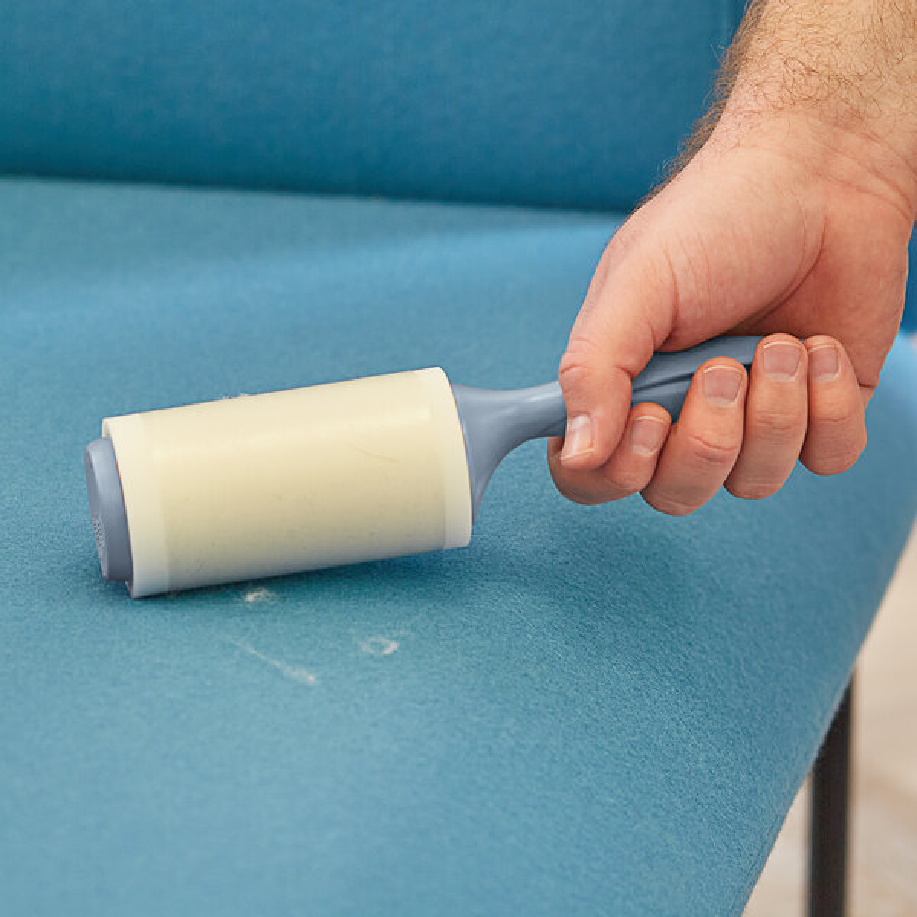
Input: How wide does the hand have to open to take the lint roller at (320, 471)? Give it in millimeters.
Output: 52
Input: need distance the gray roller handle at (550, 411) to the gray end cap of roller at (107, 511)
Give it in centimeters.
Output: 14.1
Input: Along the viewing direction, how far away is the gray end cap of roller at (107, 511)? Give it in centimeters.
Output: 51.0
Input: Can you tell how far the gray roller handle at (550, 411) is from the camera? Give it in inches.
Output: 22.0
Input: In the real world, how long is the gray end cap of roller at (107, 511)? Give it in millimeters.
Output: 41
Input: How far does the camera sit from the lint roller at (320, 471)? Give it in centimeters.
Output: 52.0
